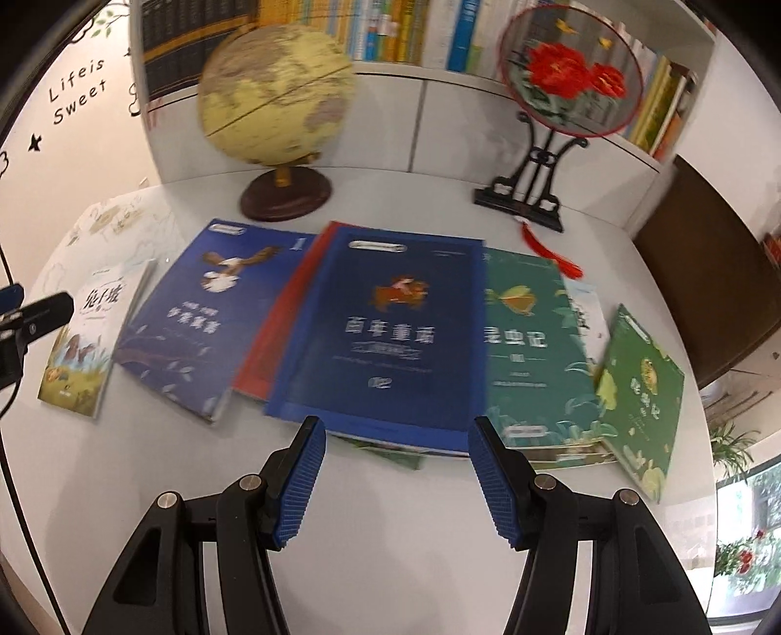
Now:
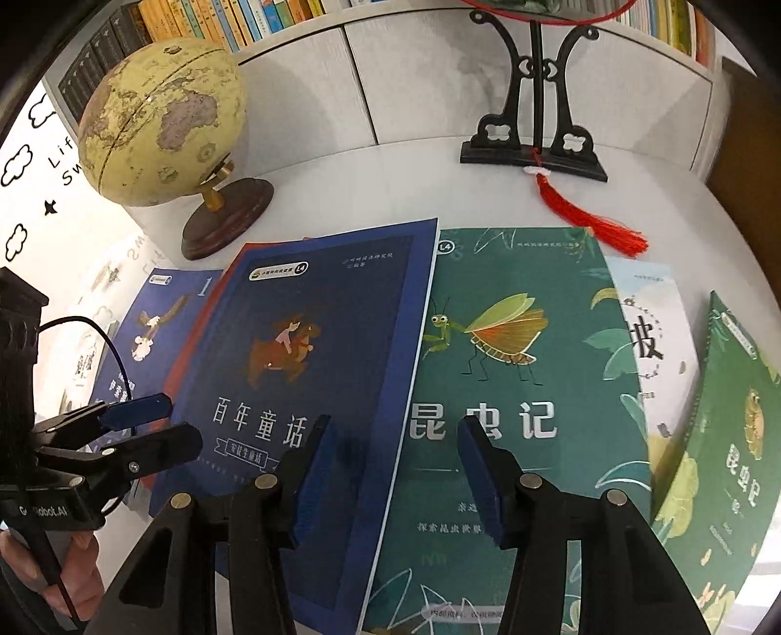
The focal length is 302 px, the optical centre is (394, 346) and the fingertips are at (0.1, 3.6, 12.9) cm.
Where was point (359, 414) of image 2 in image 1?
[460, 327]
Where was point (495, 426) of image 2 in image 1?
[521, 339]
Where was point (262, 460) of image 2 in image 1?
[404, 351]
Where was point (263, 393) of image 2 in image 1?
[393, 314]
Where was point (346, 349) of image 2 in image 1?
[446, 296]
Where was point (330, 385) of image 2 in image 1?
[441, 312]
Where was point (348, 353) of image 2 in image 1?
[448, 298]
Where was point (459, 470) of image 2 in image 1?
[508, 356]
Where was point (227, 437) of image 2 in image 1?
[367, 341]
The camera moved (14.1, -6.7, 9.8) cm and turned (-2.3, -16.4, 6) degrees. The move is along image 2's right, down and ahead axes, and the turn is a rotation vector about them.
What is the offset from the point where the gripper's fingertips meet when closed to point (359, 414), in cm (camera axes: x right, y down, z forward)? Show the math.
Same point in image 1: (460, 327)
Lens distortion: small
Corrected for the turn = (460, 327) rotated by (2.3, 16.4, -6) degrees = (556, 299)
Parallax in x = 556 - 359 = 197 px
Pixels from centre = 556 - 394 = 162 px
Depth = (focal length * move right - pixels from centre * move ahead) / parallax = (302 * 14.1 - 162 * 9.8) / 197 = (4258.2 - 1587.6) / 197 = 2670.6 / 197 = 13.6 cm
Right of the camera = (x - centre x) * depth / focal length = (359 - 394) * 13.6 / 302 = -1.6 cm
Down from the camera = (y - centre y) * depth / focal length = (414 - 346) * 13.6 / 302 = 3.1 cm
Offset = (right, down, depth) - fingertips = (-1.6, 3.1, 13.6) - (0.1, 3.6, 12.9) = (-1.7, -0.5, 0.7) cm
Between the fingers? maybe
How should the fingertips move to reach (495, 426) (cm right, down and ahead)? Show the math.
Same point in image 1: (521, 339)
Lens distortion: too large to triangulate
Depth by eye: about 12.3 cm
Right of the camera: about 4.4 cm
Down from the camera: about 3.5 cm
Offset = (right, down, depth) - fingertips = (4.4, 3.5, 12.3) - (0.1, 3.6, 12.9) = (4.3, -0.1, -0.6) cm
Between the fingers? maybe
